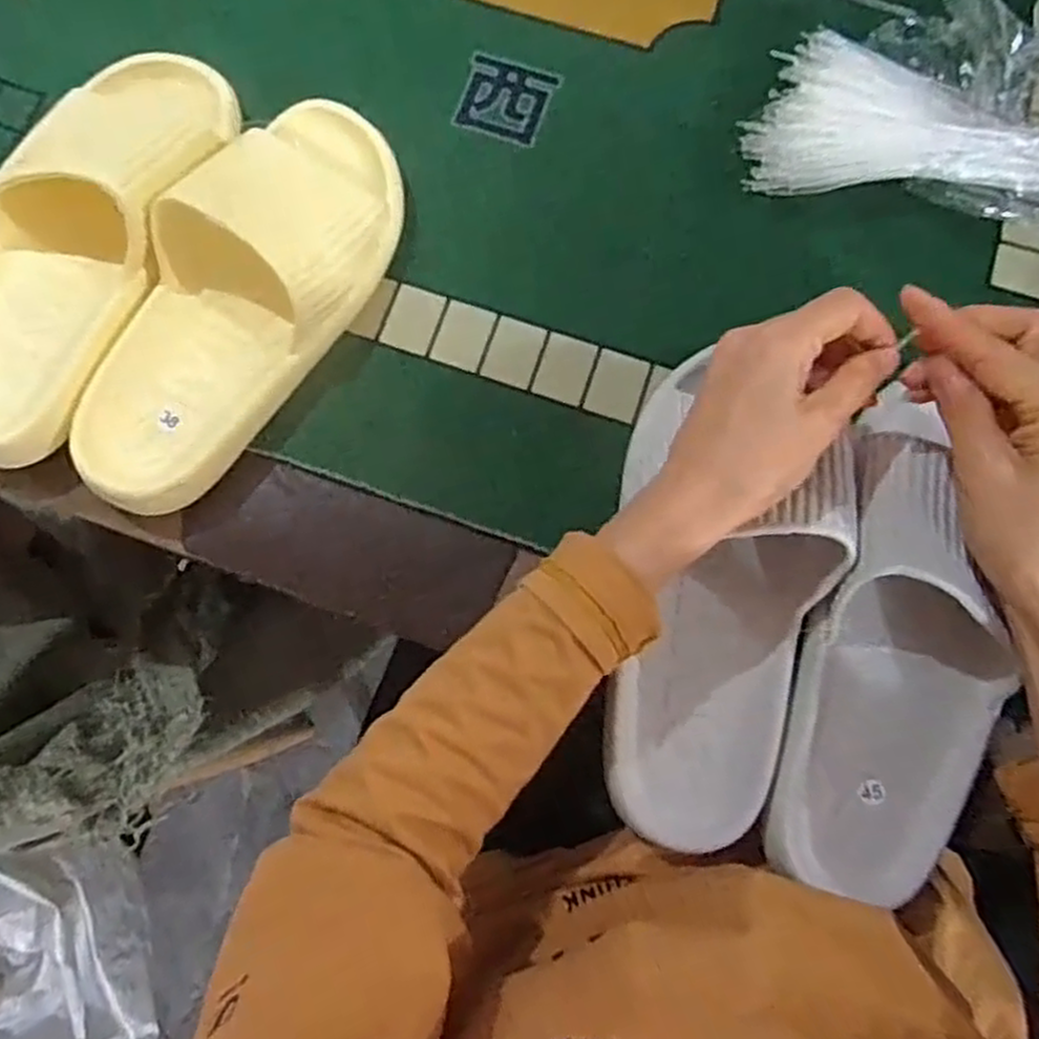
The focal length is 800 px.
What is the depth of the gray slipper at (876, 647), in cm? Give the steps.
Edges: (935, 407), (817, 889)
Actual size across the line of sight: about 24.4 cm
Size in the image = sqrt((935 - 817)^2 + (889 - 407)^2) = 496 px
Depth = focal length * actual size / size in the image = 800 * 24.4 / 496 = 39.4 cm
